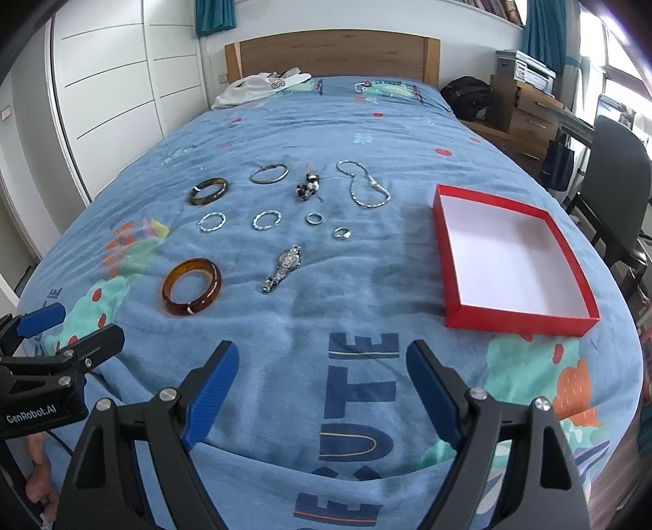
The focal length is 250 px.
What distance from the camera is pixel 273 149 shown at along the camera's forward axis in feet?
1.654

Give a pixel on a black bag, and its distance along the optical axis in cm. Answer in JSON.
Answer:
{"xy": [467, 98], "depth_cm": 112.8}

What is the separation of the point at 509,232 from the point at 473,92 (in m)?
1.573

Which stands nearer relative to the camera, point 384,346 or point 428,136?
point 384,346

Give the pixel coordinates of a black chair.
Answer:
(622, 179)

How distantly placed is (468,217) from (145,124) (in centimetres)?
165.7

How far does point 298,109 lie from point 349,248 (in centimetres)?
86.7

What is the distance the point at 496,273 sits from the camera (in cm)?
24.8

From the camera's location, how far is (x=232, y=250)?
296mm

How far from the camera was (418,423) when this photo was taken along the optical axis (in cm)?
16.2

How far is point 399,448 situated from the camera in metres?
0.153

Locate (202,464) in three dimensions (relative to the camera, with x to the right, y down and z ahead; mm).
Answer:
(-95, 150, 138)

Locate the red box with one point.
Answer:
(571, 322)

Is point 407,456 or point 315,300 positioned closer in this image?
point 407,456

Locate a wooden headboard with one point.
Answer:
(332, 53)

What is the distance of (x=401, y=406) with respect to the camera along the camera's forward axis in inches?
6.75

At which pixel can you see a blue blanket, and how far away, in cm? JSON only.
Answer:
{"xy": [285, 134], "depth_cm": 58.9}

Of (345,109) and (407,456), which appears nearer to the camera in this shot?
(407,456)

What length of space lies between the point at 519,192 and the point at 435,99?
1124 millimetres

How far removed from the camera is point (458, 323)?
20.0cm

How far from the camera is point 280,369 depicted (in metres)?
0.196

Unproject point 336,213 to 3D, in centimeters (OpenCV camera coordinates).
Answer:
(1.9, -8.1, 32.1)
